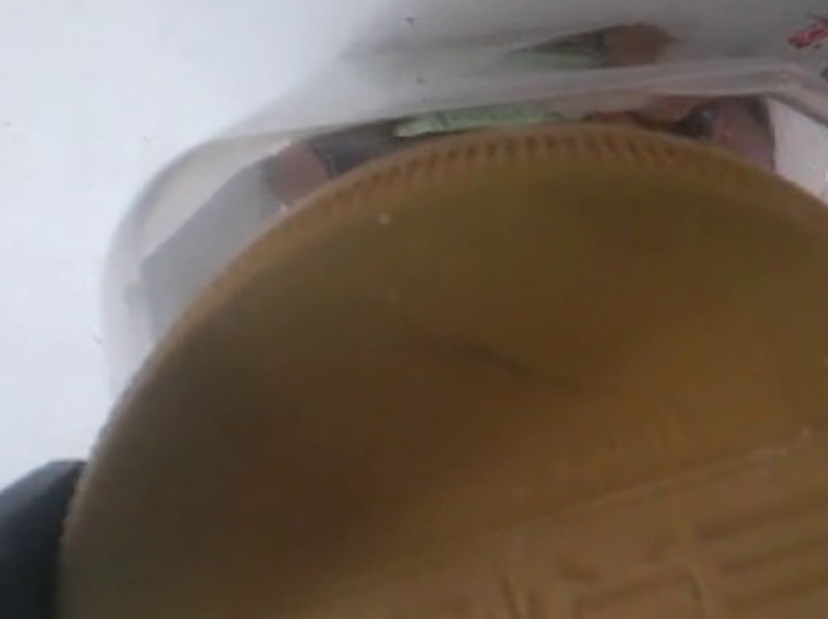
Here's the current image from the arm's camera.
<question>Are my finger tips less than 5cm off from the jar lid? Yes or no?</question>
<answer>Yes.</answer>
